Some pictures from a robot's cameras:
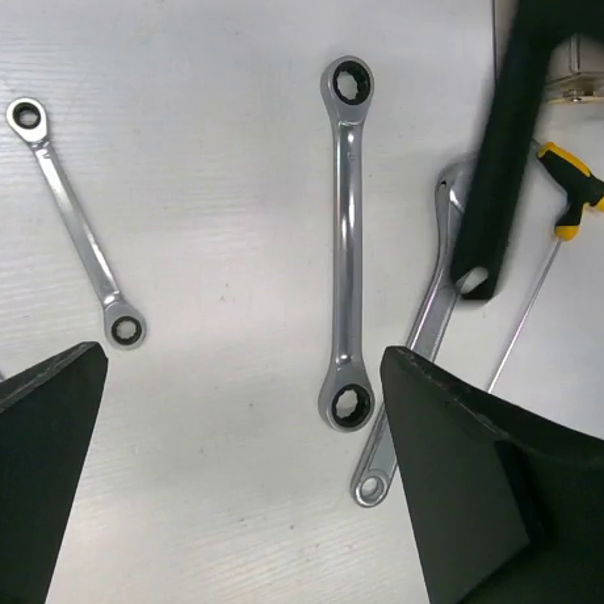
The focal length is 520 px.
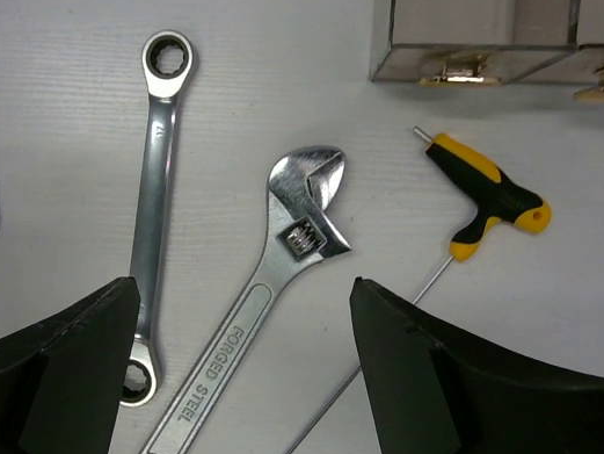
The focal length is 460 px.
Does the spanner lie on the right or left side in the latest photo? Left.
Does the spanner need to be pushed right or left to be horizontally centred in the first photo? Right.
